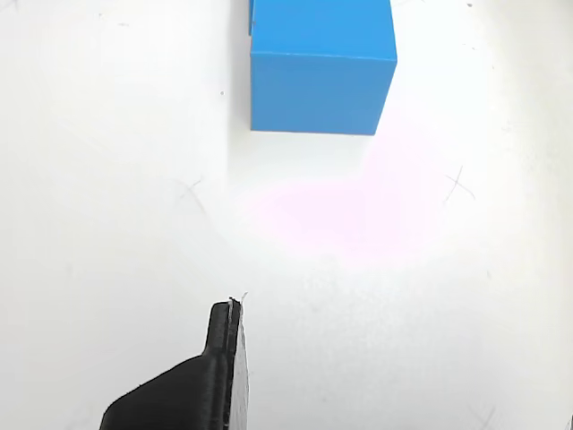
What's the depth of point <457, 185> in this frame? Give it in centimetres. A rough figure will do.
25
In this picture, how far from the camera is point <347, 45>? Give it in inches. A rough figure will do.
8
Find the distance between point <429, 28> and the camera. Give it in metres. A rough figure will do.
0.28
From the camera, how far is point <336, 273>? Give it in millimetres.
231
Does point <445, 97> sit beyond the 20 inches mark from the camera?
no
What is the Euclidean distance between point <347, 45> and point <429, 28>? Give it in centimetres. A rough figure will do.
9
